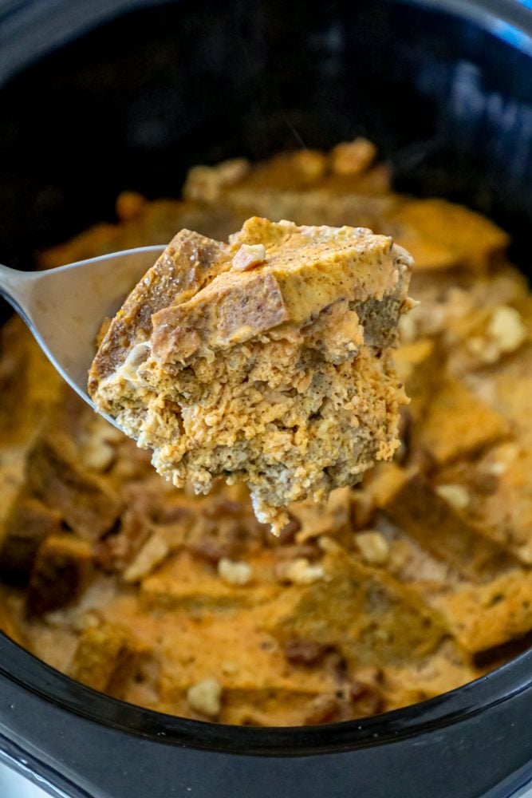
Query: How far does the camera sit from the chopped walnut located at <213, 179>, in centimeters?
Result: Roughly 46.0 centimeters from the viewpoint.
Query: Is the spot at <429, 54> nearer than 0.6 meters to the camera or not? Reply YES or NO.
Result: YES
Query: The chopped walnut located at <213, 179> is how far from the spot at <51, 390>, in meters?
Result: That's roughly 0.095 meters.
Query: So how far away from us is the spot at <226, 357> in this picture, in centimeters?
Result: Maybe 30.4 centimeters.
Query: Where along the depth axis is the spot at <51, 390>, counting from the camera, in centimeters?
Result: The camera is 42.6 centimeters from the spot at <51, 390>.
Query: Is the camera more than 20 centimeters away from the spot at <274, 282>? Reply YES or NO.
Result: YES
